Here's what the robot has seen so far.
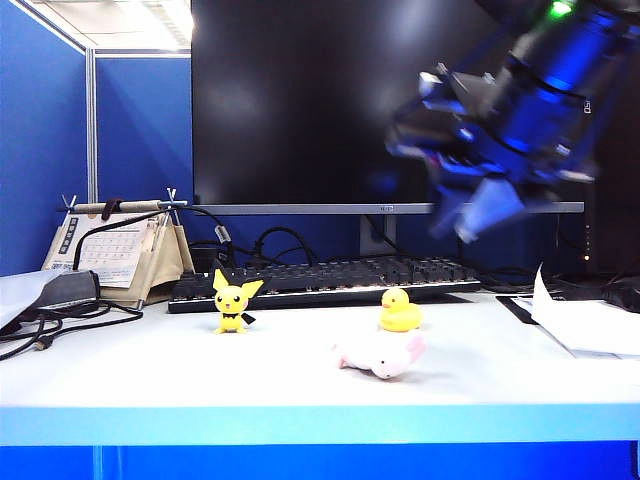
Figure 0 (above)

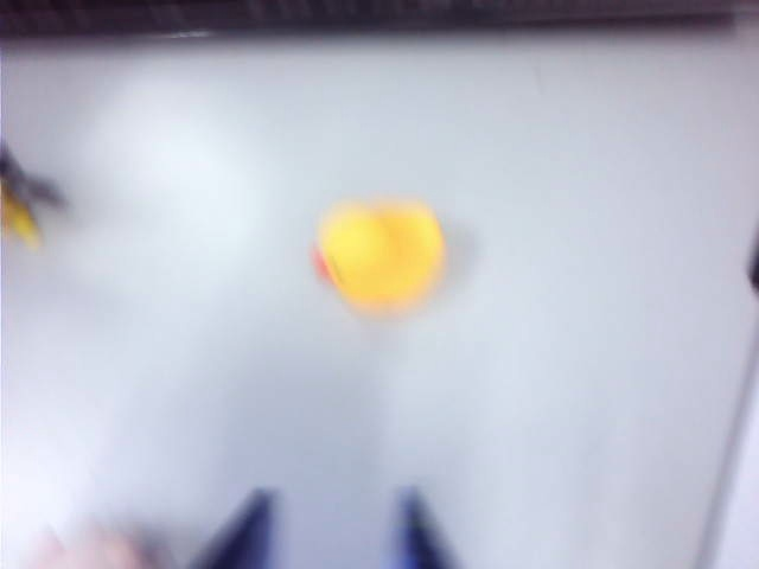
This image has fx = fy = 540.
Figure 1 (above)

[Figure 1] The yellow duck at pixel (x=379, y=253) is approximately 2 inches in width.
